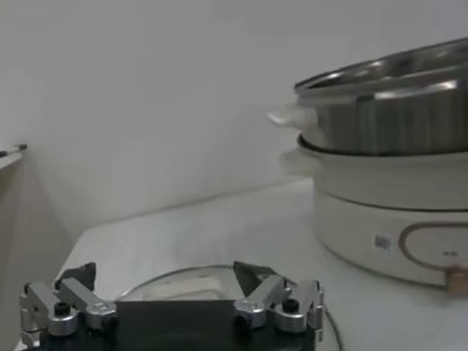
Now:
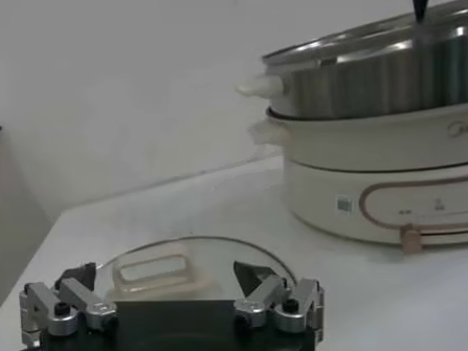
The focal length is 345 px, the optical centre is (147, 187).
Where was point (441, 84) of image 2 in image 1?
out of view
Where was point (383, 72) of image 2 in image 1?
[426, 111]
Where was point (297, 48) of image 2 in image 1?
[329, 75]
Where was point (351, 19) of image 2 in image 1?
[381, 43]
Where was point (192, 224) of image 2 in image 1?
[218, 251]
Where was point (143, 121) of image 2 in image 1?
[167, 142]
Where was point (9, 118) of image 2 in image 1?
[35, 137]
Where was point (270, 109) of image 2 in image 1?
[302, 138]
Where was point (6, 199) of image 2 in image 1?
[29, 216]
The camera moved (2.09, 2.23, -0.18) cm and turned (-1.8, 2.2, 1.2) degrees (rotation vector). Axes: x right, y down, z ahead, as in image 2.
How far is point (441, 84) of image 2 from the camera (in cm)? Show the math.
In image 1: out of view, so can't triangulate
Estimated depth: about 28.7 cm
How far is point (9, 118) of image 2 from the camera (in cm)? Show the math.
In image 1: (35, 137)
Lens distortion: small
Corrected for the turn = (35, 137) rotated by (1.8, -2.2, -1.2) degrees = (18, 128)
Disparity in y = 128 - 118 = 10 px
Pixels from centre = 128 - 187 = -59 px
Depth = (focal length * move down - pixels from centre * move ahead) / disparity = (345 * 2.23 - (-59) * (-0.18)) / 10 = (769.35 - 10.62) / 10 = 758.73 / 10 = 75.9 cm
